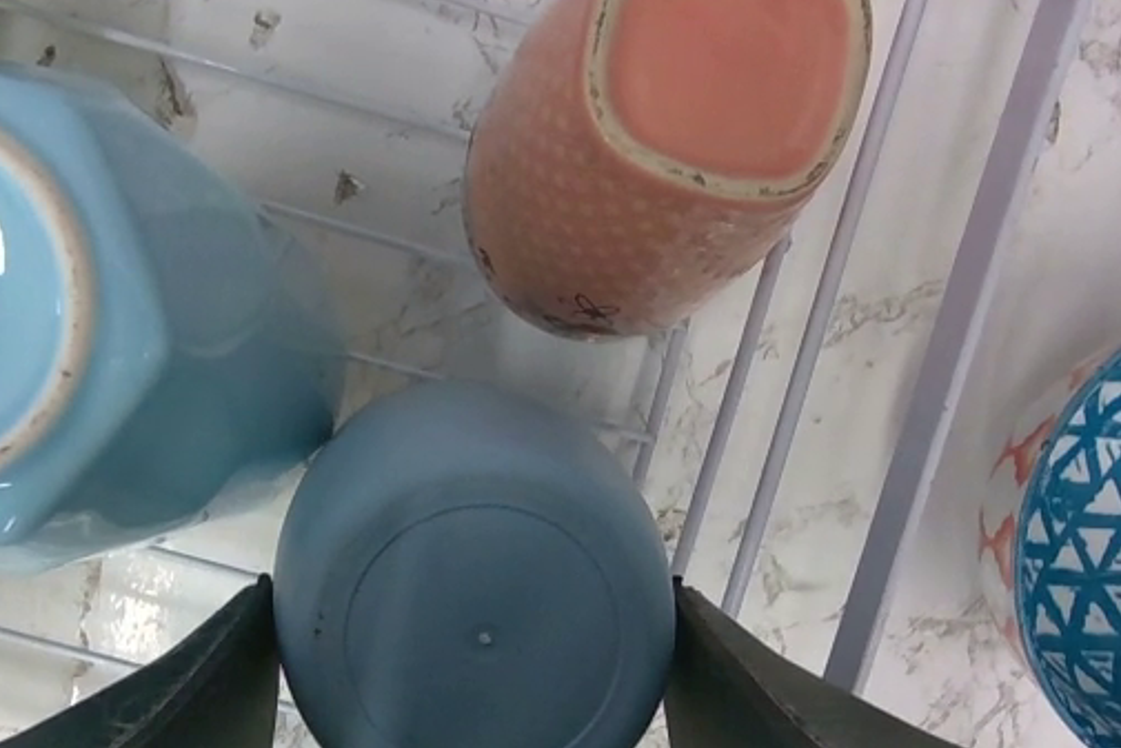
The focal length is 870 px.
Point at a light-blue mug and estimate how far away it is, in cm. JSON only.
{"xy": [54, 342], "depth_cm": 10.2}
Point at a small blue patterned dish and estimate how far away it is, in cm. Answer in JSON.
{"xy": [1108, 513], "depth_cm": 16.9}
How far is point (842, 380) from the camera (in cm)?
24.1
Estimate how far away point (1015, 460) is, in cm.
19.8
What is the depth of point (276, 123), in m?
0.228
